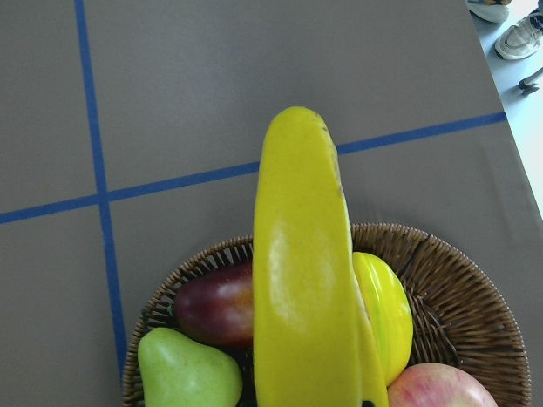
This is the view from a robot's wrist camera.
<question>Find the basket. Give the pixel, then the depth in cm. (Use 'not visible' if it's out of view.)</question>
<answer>(468, 309), 35 cm</answer>
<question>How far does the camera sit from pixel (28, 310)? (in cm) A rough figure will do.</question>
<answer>37</answer>
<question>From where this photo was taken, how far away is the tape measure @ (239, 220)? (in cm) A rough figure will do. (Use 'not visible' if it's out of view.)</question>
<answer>not visible</answer>
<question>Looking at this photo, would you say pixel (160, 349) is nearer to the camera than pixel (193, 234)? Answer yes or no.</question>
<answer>Yes.</answer>
